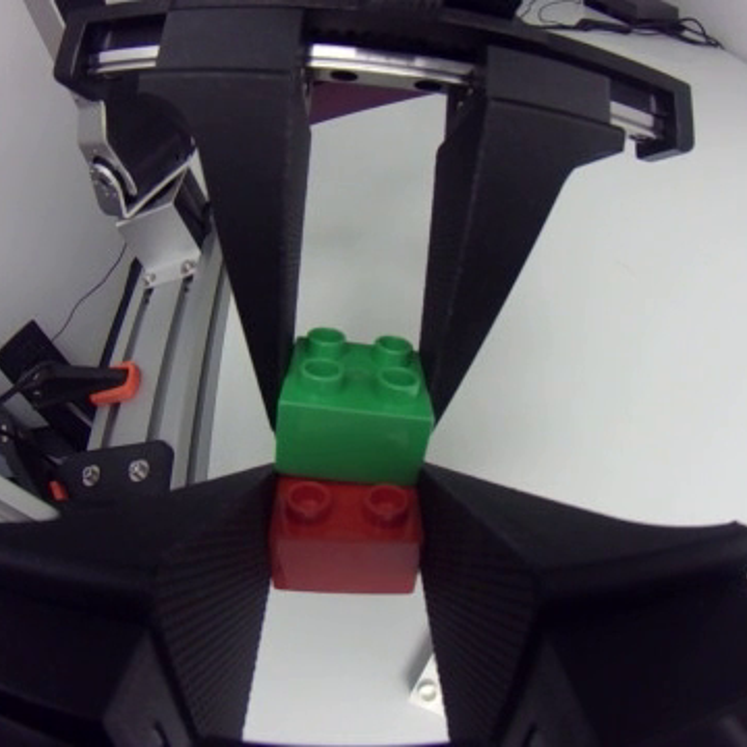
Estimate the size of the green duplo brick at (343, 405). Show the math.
Real size ≈ 3.0 cm
Opposite edges: (281, 398), (432, 416)
Apparent size = sqrt((432 - 281)^2 + (416 - 398)^2) = 152 px
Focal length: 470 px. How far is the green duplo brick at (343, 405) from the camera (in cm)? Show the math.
Depth = focal length * real size / apparent size = 470 * 3.0 / 152 = 9.3 cm
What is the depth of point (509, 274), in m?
0.091
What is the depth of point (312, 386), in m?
0.095
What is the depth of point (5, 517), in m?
0.154
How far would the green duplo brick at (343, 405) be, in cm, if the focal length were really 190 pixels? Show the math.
Depth = focal length * real size / apparent size = 190 * 3.0 / 152 = 3.8 cm
